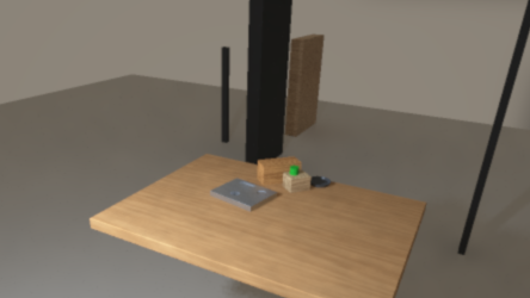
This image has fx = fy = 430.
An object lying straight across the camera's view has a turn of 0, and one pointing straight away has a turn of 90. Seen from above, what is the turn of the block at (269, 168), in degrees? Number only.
21
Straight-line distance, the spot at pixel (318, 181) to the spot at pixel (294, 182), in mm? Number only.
112
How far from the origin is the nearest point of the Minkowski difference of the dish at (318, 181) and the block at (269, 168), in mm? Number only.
24
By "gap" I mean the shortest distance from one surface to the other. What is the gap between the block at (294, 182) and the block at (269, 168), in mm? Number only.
15
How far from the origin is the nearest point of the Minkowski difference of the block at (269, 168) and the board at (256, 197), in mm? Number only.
34
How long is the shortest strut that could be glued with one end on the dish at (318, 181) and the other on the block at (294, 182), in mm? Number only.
15
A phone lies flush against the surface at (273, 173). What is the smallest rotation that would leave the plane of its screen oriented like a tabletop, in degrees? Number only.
90
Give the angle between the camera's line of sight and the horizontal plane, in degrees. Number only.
20
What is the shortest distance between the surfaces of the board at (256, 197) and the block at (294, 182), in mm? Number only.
47
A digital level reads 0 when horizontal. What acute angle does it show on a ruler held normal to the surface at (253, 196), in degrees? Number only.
88
